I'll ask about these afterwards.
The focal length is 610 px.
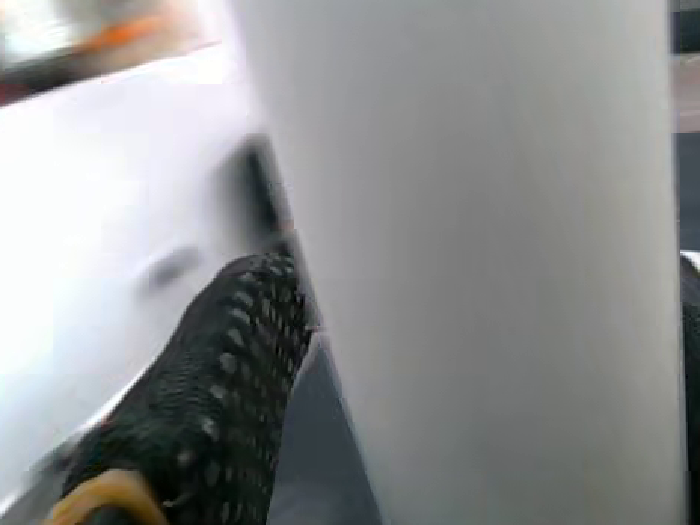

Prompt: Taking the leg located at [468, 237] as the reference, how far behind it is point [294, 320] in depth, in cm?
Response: 3.0

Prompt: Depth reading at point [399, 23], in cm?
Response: 5.3

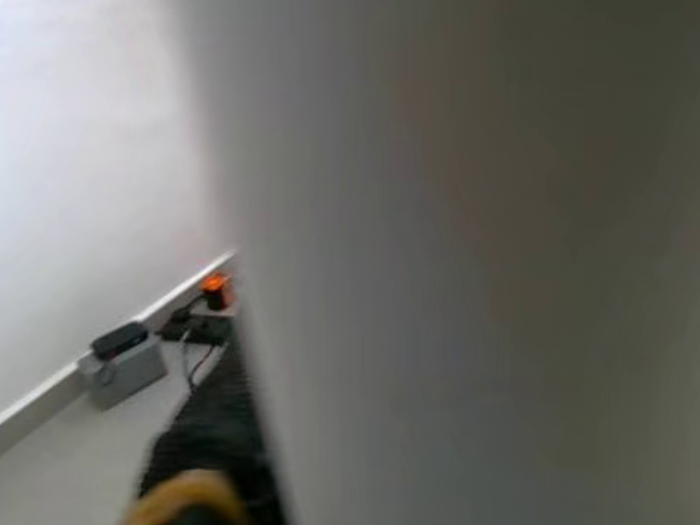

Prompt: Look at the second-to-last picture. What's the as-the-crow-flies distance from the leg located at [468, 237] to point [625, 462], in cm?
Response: 2.6

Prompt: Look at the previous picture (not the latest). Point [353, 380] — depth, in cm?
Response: 6.2

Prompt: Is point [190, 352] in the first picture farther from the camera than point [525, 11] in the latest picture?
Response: Yes.

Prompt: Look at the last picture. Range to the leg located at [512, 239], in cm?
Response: 4.8

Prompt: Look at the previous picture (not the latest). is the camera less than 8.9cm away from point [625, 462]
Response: Yes.

